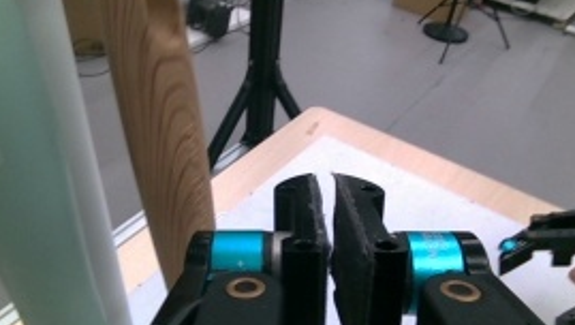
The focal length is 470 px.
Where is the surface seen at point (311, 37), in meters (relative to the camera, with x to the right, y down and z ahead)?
(0.129, -0.692, 2.635)

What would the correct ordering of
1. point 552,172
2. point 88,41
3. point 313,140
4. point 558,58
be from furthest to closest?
point 558,58, point 88,41, point 552,172, point 313,140

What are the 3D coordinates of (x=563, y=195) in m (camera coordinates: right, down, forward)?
(1.011, 0.123, 1.705)

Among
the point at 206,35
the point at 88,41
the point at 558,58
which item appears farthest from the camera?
the point at 558,58

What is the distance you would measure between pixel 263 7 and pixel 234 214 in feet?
3.25

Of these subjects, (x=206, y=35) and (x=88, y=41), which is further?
(x=206, y=35)

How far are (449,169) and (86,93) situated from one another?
1.68 m

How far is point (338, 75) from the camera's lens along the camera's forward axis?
7.551 feet

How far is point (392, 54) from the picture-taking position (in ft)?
8.33

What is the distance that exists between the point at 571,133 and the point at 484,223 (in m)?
1.74

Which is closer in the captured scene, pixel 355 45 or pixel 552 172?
pixel 552 172

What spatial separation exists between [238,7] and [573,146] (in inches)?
73.24

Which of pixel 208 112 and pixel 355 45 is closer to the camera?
pixel 208 112

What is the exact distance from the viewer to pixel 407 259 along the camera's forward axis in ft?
0.26

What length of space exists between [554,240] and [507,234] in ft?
0.65

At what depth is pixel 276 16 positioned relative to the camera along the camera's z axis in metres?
1.47

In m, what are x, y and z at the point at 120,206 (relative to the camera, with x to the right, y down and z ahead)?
(-0.533, 0.141, 1.467)

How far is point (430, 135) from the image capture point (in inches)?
76.61

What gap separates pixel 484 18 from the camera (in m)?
3.11

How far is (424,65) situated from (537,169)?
888 mm

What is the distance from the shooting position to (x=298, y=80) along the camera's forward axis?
7.327 ft

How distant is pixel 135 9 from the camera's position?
0.10m

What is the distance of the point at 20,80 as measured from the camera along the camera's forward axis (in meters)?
0.09
